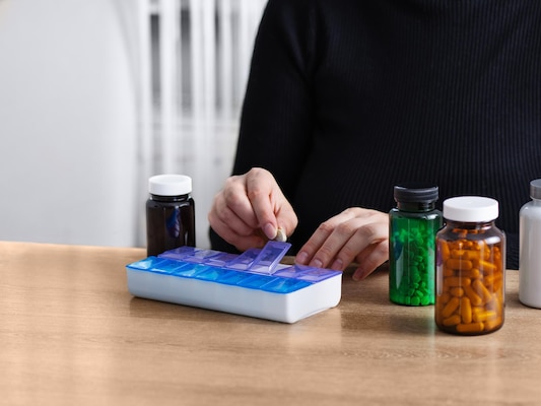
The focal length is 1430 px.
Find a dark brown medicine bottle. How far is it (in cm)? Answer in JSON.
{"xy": [170, 213], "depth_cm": 140.6}
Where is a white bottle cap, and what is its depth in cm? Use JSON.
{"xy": [471, 209], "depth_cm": 121.2}
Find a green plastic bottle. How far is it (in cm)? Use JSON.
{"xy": [413, 244], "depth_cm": 130.5}
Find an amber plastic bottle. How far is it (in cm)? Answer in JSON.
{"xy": [470, 268], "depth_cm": 121.7}
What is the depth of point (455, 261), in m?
1.22
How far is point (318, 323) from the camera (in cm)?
127.2
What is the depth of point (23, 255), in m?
1.51
